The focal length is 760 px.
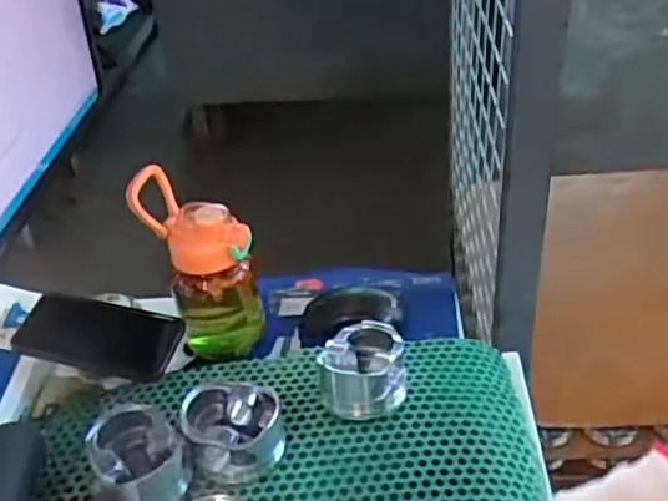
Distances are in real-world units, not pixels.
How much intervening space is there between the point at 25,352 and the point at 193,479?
0.771 feet

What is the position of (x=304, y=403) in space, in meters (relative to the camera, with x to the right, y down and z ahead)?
(-0.028, 0.147, 0.738)

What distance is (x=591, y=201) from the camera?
58.30 inches

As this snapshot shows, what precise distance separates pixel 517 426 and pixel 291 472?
220 millimetres

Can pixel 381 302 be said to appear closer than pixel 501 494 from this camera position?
No

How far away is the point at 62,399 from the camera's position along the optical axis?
777 millimetres

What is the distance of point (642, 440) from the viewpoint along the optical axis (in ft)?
3.591

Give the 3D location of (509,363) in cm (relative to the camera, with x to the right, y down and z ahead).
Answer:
(18.7, 12.1, 81.1)

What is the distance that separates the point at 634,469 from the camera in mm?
467

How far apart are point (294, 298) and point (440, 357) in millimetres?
198

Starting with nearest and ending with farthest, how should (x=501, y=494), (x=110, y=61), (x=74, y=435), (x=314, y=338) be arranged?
1. (x=501, y=494)
2. (x=74, y=435)
3. (x=314, y=338)
4. (x=110, y=61)

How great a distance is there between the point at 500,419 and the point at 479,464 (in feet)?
0.204

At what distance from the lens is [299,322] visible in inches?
33.52

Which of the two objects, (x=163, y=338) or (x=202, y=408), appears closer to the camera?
(x=202, y=408)

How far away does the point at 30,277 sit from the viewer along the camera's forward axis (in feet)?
6.621

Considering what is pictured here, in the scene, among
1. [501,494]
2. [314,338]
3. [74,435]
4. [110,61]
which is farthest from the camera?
[110,61]

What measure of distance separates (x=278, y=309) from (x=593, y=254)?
0.768 m

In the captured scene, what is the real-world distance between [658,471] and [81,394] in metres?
0.555

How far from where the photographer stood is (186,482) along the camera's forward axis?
2.204 ft

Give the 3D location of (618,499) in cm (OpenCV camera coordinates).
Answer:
(17.4, 15.2, 46.1)

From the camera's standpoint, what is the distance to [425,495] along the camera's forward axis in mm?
647

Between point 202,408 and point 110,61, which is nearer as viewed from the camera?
point 202,408

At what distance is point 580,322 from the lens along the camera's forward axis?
135.5cm
